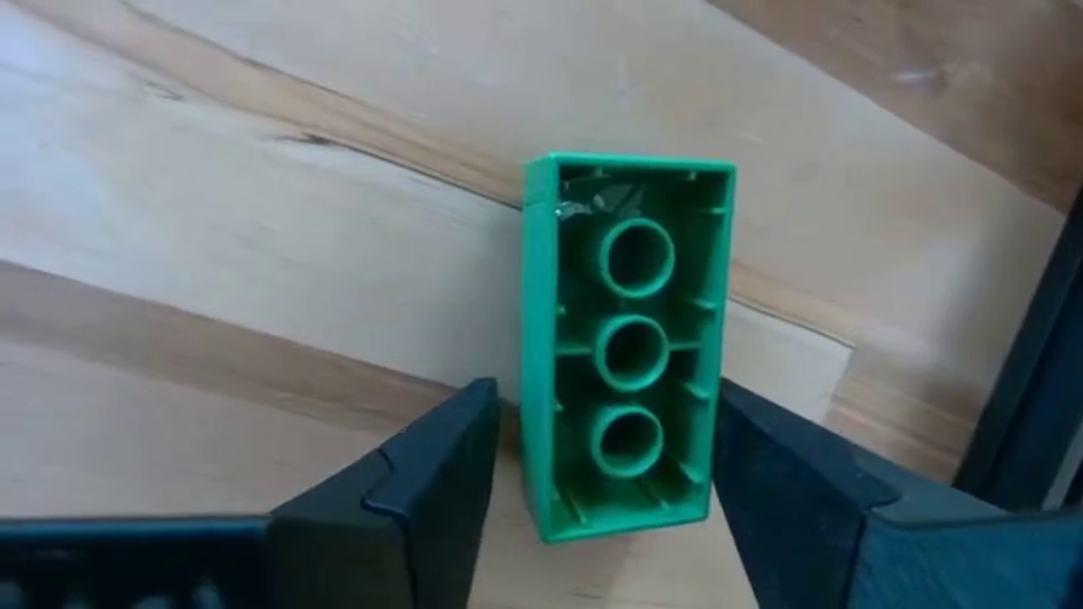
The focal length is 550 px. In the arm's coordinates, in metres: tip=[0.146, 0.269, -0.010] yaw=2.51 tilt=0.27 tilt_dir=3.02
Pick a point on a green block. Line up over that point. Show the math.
Green block: pixel (630, 366)
Going straight down, the gripper lands at: (605, 398)
Gap right in the picture: about 0.000 m
Gap up in the picture: about 0.010 m
Picture right, in the arm's axes = (cos(yaw), sin(yaw)) = (cos(2.51), sin(2.51)) = (-0.807, 0.590)
Picture up, in the arm's axes = (-sin(yaw), cos(yaw)) = (-0.590, -0.807)
Move = gap right * picture right + gap up * picture up = 0.000 * (-0.807, 0.590) + 0.010 * (-0.590, -0.807) = (-0.006, -0.008) m
New position = tip + move = (0.146, 0.269) + (-0.006, -0.008) = (0.140, 0.261) m
Distance to move = sqrt((-0.006)^2 + (-0.008)^2) = 0.010 m
Lined up already (within 0.02 m)? 0.010 < 0.02, so yes
